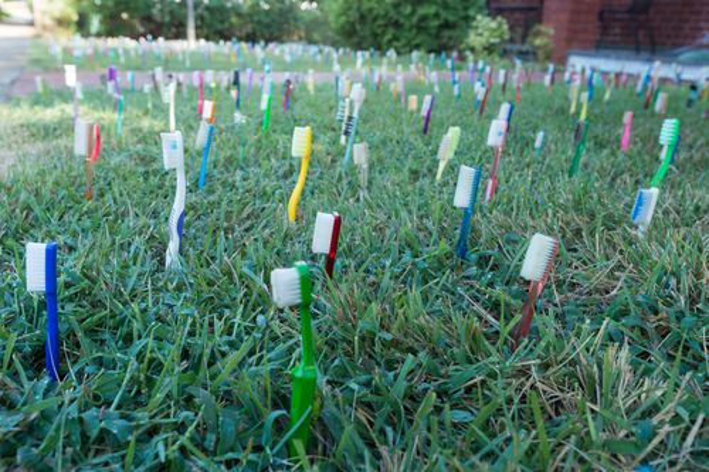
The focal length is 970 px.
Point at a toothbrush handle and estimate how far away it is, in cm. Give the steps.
Pixel: (53, 338)
Endpoints: (51, 294), (54, 380)
Size in pixels = sqrt((54 - 51)^2 + (380 - 294)^2) = 86 px
Actual size: about 6.2 cm
Depth = focal length * actual size / size in pixels = 970 * 6.2 / 86 = 69.9 cm
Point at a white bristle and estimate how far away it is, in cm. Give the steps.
Pixel: (538, 257)
Endpoints: (529, 279), (546, 236)
Size in pixels = sqrt((546 - 529)^2 + (279 - 236)^2) = 46 px
Actual size: about 3.4 cm
Depth = focal length * actual size / size in pixels = 970 * 3.4 / 46 = 71.7 cm
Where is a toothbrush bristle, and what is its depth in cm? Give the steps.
Pixel: (36, 267)
Endpoints: (36, 243), (36, 291)
Size in pixels = 291 - 243 = 48 px
Actual size: about 3.3 cm
Depth = focal length * actual size / size in pixels = 970 * 3.3 / 48 = 66.7 cm
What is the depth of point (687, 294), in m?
0.810
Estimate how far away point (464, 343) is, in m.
0.745
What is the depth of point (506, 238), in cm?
95.2
